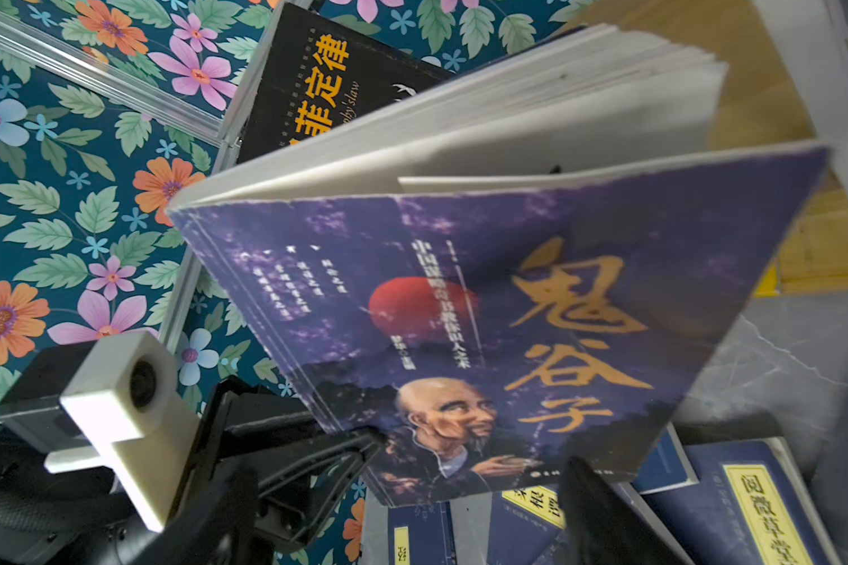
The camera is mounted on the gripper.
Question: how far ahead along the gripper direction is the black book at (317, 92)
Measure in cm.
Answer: Roughly 27.2 cm

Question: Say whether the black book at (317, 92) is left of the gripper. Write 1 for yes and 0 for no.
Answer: 1

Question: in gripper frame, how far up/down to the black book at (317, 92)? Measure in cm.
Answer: Up 6.6 cm

